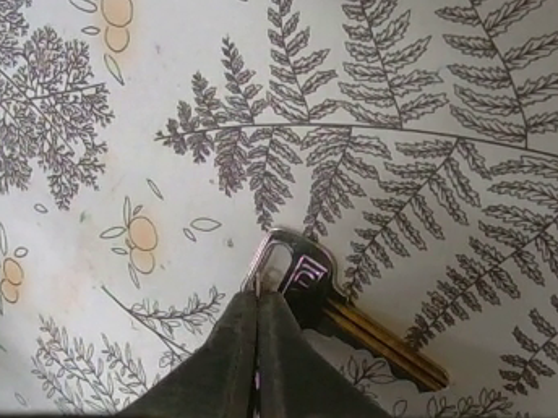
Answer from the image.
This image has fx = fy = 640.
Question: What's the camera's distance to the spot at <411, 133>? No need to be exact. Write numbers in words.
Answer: One hundred thirty-two millimetres.

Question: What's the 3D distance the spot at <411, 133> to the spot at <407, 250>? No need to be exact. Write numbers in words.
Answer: Twenty-five millimetres.

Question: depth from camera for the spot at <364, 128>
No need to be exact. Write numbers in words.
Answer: One hundred thirty-seven millimetres.

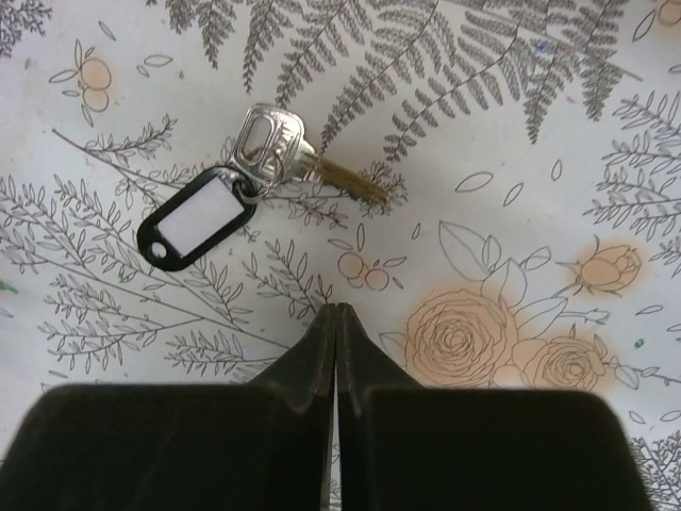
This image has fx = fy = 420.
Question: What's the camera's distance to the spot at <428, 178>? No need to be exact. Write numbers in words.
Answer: One hundred thirty-seven millimetres.

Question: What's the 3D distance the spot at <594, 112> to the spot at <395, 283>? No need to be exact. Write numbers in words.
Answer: Eighty-two millimetres.

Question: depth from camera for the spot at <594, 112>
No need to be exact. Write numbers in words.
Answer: One hundred twenty-eight millimetres.

